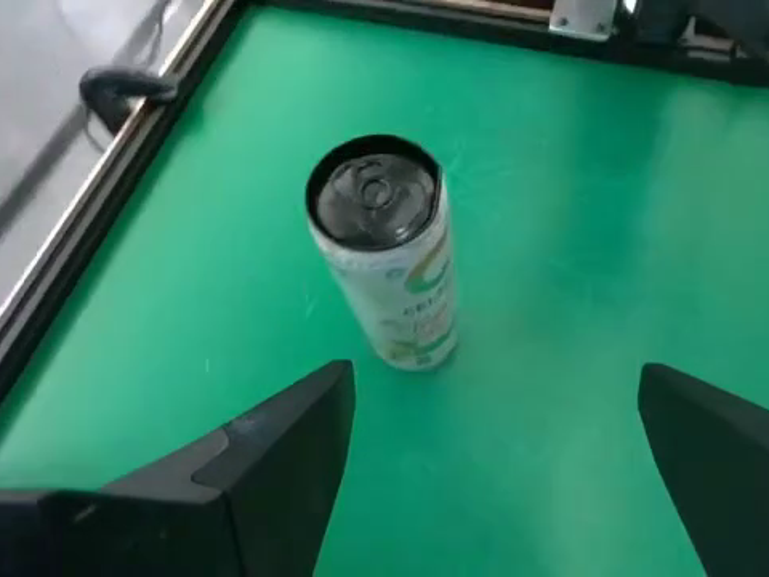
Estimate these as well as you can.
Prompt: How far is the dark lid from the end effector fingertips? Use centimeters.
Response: 12.1

